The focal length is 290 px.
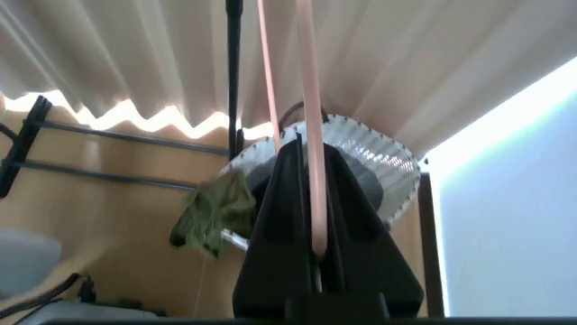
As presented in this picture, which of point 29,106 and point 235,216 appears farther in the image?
point 29,106

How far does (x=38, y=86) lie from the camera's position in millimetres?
1010

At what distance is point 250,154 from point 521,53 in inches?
29.13

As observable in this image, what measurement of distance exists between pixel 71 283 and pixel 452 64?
1302mm

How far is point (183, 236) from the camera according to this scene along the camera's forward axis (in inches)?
25.19

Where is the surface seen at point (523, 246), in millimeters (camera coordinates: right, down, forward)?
(671, 234, 826)

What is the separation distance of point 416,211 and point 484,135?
1.353 feet

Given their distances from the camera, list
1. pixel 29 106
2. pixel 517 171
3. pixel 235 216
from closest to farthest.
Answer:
1. pixel 235 216
2. pixel 517 171
3. pixel 29 106

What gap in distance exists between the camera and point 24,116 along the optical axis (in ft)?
3.52

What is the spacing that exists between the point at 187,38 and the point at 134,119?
512 mm

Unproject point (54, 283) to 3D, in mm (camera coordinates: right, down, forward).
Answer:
(-737, 374, 914)

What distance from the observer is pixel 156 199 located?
1.06 meters

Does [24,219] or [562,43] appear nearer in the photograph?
[562,43]

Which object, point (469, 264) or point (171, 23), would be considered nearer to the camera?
point (171, 23)

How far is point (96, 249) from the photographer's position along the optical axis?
0.97 meters

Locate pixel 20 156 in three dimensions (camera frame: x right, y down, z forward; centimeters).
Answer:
(-94.8, -2.9, 102.4)

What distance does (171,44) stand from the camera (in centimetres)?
77.7

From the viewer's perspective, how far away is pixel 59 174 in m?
1.03

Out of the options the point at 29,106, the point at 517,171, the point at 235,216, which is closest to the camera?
the point at 235,216

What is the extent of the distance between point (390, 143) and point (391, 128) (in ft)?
1.09

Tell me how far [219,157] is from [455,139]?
92.1cm

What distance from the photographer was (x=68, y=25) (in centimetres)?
75.7

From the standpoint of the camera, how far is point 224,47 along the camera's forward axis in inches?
31.36
